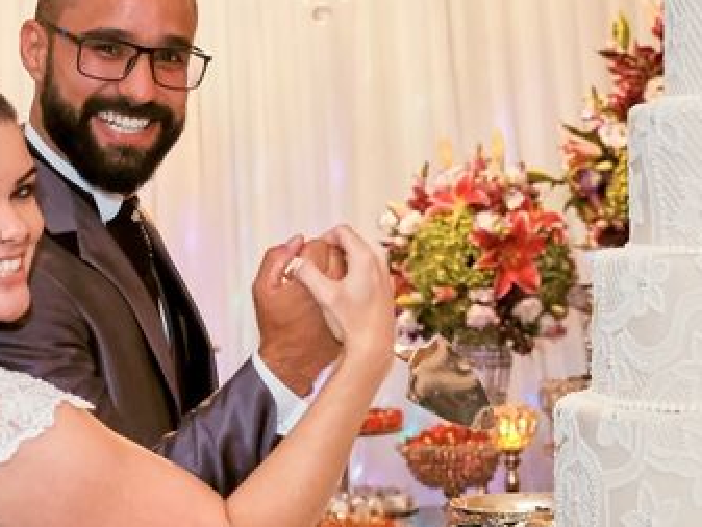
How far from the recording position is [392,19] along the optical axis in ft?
21.1

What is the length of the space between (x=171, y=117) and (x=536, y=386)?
137 inches

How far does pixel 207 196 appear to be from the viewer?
6348 millimetres

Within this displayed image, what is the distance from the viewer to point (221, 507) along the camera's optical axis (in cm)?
217

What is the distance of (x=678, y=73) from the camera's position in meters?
2.37

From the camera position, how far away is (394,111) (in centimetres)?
643

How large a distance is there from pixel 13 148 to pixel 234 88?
405 centimetres

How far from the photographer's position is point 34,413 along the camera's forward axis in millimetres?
2164

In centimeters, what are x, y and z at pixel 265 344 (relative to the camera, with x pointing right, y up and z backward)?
(-11, -11, -248)

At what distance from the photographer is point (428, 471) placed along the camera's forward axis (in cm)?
444

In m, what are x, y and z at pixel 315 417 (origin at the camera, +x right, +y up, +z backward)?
(-0.04, -0.18, -2.21)

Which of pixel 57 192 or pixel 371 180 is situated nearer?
pixel 57 192

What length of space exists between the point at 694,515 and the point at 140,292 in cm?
104

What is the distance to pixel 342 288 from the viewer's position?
7.56 ft

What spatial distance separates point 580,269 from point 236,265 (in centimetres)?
114

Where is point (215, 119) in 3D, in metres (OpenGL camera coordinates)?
(-0.45, 0.48, -6.36)

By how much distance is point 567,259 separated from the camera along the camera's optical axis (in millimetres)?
4672

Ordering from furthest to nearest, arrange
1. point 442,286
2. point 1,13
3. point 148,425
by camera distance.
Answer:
point 1,13 → point 442,286 → point 148,425

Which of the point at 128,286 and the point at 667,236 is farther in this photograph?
the point at 128,286

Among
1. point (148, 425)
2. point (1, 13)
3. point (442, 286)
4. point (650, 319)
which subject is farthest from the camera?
point (1, 13)

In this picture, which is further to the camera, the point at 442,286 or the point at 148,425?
the point at 442,286

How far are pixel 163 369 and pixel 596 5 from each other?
3.85m

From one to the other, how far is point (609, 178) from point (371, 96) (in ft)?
6.48
